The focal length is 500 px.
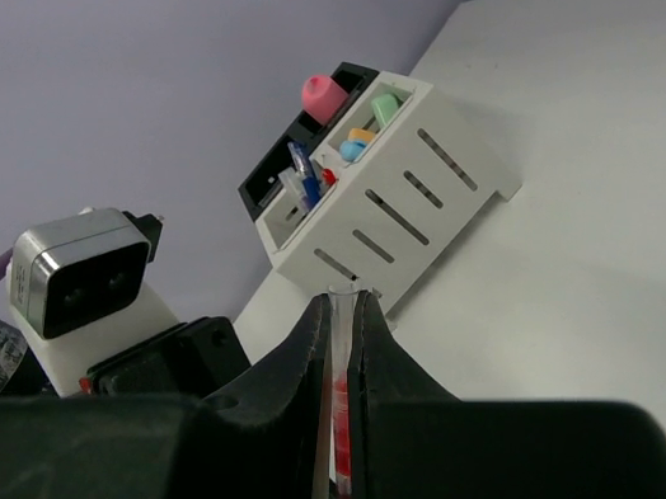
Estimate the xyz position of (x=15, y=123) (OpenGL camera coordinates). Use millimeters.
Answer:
(-354, 141, -579)

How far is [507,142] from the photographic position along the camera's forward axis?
0.484 meters

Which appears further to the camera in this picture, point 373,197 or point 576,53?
point 576,53

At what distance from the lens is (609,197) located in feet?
1.178

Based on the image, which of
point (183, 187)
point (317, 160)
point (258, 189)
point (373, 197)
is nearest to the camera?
point (373, 197)

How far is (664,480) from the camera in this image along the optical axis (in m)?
0.030

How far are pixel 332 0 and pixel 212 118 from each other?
0.233 metres

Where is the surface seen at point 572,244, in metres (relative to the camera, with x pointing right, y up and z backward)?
(0.178, 0.004, -0.361)

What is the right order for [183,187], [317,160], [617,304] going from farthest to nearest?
[183,187] > [317,160] > [617,304]

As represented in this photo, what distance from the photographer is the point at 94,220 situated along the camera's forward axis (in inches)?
7.96

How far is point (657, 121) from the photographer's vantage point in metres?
0.362

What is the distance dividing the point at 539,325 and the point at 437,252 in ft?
0.385

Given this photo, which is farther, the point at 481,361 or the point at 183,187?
the point at 183,187

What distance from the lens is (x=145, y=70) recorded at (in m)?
0.617

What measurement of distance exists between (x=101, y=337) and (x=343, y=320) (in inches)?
5.35

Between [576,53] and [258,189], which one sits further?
[258,189]

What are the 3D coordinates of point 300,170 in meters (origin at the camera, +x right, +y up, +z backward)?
(-0.029, 0.071, -0.457)

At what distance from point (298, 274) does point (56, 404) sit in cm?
37.0

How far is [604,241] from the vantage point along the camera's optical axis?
343 millimetres

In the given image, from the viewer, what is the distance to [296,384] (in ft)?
0.275

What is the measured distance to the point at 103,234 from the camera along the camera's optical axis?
0.199 meters

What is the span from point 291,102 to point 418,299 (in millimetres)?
375

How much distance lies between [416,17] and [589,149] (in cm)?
44.4
